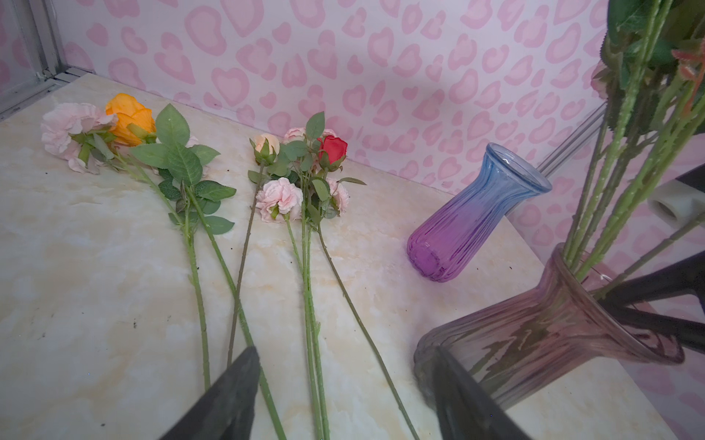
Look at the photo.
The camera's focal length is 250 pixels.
Prompt: If a printer prints this photo starting from its bottom edge, which of the red rose near (x=334, y=145) or the thin brownish-green stem near (x=341, y=285) gets printed first?
Response: the thin brownish-green stem

Prompt: To crop the thin brownish-green stem near (x=341, y=285) out of the photo while keeping the red rose near (x=334, y=145), which edge should you trim from: bottom or top?
Response: bottom

Prompt: To swap the places of the purple vase near (x=446, y=240) and the red rose near (x=334, y=145), which way in the image must the red rose near (x=334, y=145) move, left or right?
Response: right

